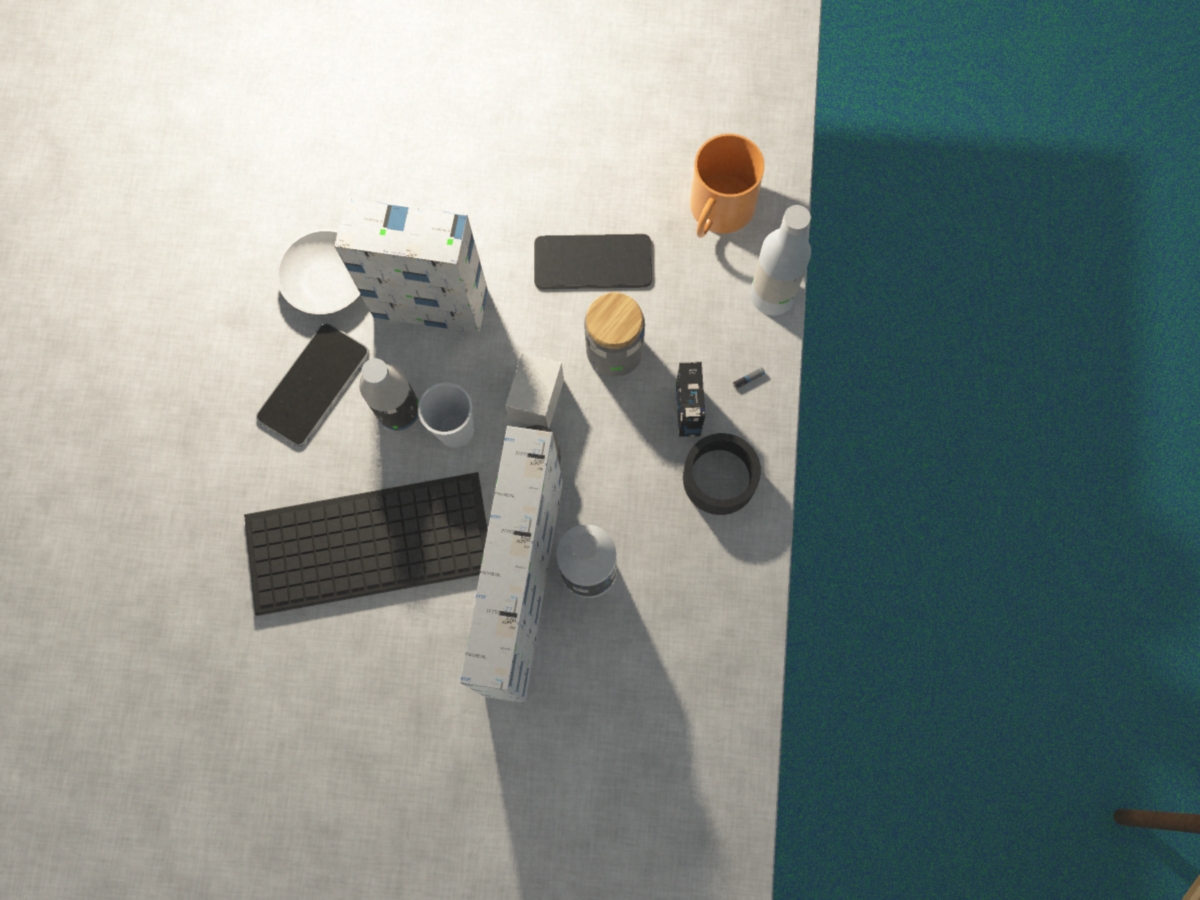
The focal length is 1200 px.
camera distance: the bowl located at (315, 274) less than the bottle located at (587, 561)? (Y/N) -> N
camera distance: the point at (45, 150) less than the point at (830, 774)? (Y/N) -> Y
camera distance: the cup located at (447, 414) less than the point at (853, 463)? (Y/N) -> Y
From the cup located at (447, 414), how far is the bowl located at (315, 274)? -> 0.27 m
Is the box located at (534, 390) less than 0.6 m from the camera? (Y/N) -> N
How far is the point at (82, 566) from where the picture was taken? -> 1.52 m
